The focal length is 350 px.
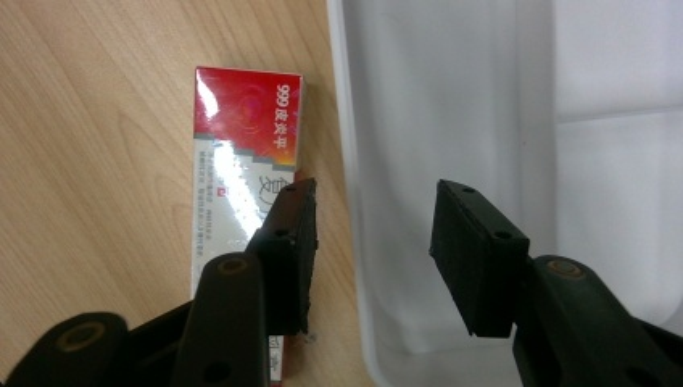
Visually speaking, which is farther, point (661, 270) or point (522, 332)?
point (661, 270)

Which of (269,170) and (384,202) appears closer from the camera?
(269,170)

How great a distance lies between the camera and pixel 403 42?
0.488 feet

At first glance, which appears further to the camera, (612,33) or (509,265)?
(612,33)

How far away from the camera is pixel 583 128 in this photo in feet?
0.509

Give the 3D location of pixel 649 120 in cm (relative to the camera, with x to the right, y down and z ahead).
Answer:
(13.8, -3.3, 15.5)

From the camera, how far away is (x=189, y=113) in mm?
153

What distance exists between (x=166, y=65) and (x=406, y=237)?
0.428 ft

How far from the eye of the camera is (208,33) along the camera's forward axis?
0.148 metres

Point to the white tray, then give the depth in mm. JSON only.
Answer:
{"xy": [451, 97], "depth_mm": 152}

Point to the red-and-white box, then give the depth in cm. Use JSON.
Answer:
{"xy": [245, 170], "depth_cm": 13.2}

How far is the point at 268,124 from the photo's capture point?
13.0cm

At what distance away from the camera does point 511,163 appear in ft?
0.516

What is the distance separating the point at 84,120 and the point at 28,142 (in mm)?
27

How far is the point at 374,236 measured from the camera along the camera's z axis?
16.1cm

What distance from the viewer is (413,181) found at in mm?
158

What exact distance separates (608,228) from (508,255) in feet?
0.423

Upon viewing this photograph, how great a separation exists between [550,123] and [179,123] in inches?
6.46

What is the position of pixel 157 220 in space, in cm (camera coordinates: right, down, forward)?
(-8.4, 1.2, 16.0)
